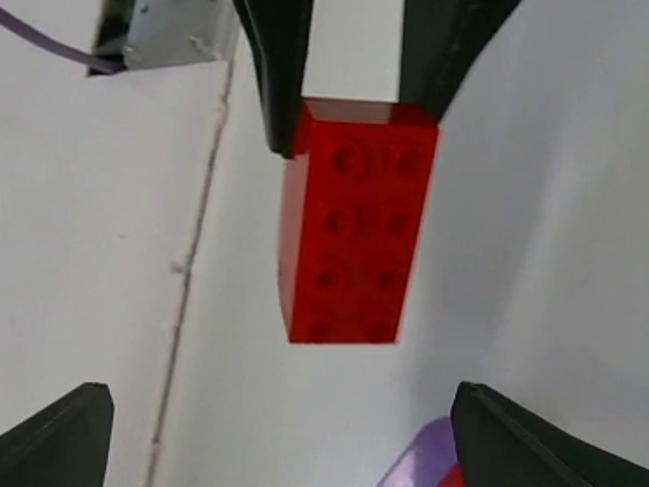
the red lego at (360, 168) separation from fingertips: 6.0cm.
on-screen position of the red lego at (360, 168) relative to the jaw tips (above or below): Above.
